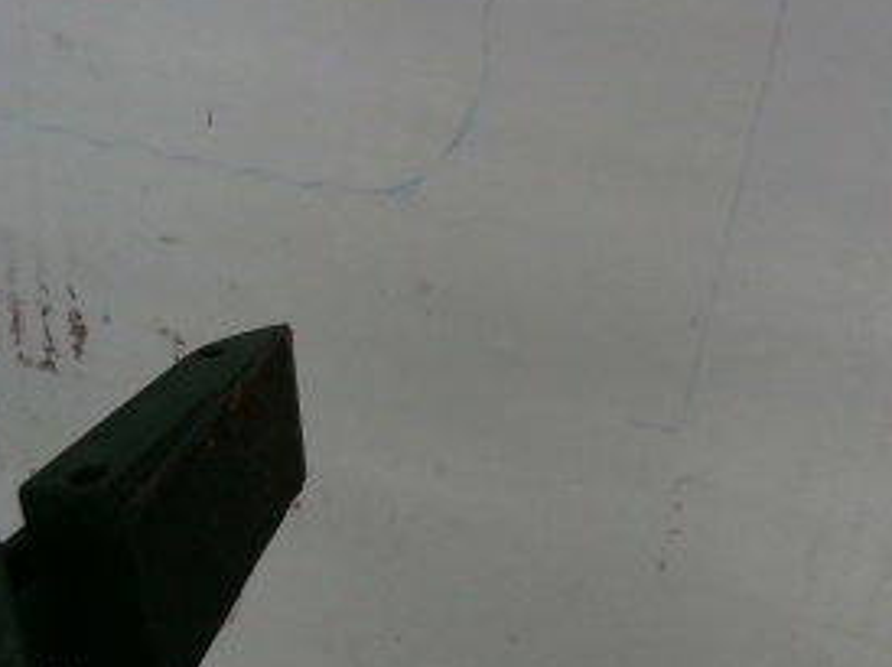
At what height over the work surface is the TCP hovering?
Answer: I'd estimate 98 mm.
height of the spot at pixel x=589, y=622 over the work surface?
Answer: Its height is 0 mm.
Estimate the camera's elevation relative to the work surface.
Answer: It's 204 mm up.
